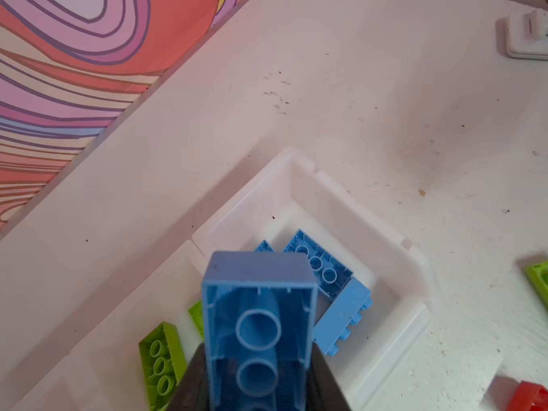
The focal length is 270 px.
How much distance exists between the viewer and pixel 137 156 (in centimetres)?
36.5

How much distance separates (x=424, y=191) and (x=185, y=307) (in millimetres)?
281

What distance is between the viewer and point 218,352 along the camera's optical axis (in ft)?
0.258

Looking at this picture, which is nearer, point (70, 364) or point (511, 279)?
point (70, 364)

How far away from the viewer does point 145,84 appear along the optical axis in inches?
17.06

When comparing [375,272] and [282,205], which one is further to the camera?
[282,205]

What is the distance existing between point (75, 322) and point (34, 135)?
0.786 ft

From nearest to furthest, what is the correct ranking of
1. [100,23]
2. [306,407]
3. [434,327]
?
[306,407], [434,327], [100,23]

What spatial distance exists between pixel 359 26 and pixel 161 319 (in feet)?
1.491

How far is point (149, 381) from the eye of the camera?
22.7 cm

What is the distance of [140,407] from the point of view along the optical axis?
20.7cm

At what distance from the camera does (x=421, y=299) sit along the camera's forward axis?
23.0 centimetres

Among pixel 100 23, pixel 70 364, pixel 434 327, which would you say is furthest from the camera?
pixel 100 23

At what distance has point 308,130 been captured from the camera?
1.162ft

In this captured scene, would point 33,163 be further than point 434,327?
Yes

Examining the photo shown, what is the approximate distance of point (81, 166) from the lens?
1.208 feet

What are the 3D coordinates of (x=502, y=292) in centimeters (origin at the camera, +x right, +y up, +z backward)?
(20.8, -7.5, -26.7)

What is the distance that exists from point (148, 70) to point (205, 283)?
457mm

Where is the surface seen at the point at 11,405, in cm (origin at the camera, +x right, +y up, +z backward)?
(-27.2, -19.2, -26.1)

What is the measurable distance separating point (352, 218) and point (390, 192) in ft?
0.335

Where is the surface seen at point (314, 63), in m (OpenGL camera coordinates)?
(0.056, 0.192, -0.398)

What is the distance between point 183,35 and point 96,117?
0.191 m

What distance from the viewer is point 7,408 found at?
25.9 cm
